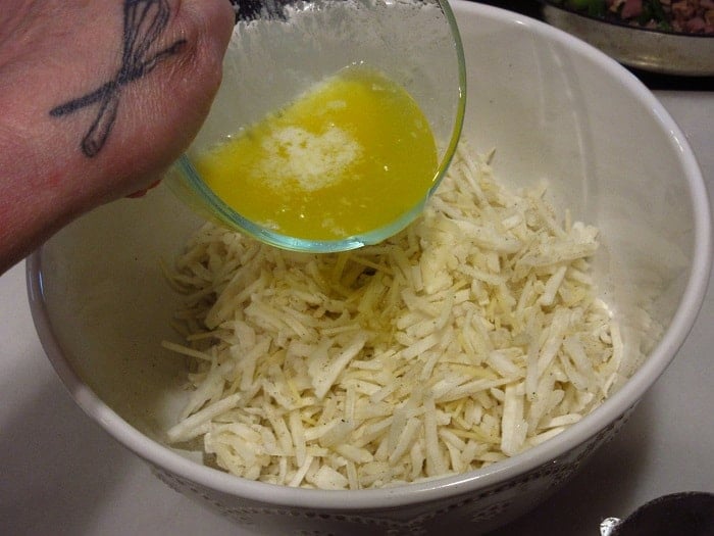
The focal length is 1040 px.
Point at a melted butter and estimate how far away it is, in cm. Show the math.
Position in the image: (328, 160)
Endpoints: (212, 189), (430, 134)
Span in pixels = √((430 − 212)² + (189 − 134)²) = 225 px
Real span ≈ 7.6 cm
Depth = focal length × real span / span in pixels = 1040 × 7.6 / 225 = 35.1 cm
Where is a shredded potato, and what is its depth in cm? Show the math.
Position in the image: (394, 342)
Endpoints: (189, 382), (605, 305)
Span in pixels = √((605 − 189)² + (382 − 305)²) = 423 px
Real span ≈ 15.1 cm
Depth = focal length × real span / span in pixels = 1040 × 15.1 / 423 = 37.1 cm
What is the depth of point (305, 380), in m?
0.364
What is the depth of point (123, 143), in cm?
26.9
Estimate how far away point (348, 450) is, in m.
0.344
